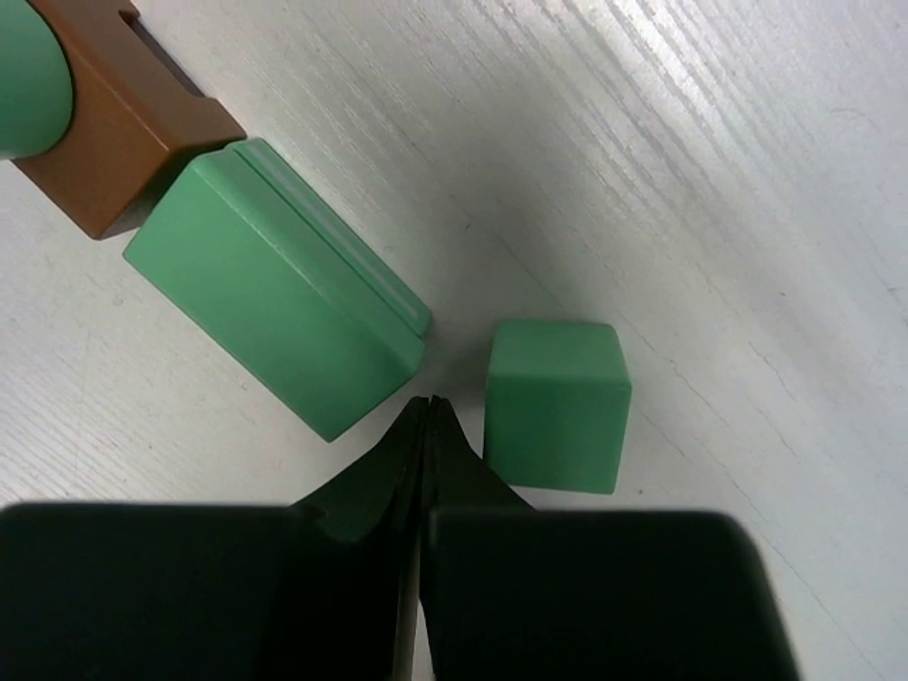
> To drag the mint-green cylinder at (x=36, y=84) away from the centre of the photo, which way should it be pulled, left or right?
Left
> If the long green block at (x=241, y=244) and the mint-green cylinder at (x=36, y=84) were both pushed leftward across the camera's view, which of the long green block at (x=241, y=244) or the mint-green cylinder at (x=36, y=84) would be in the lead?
The mint-green cylinder
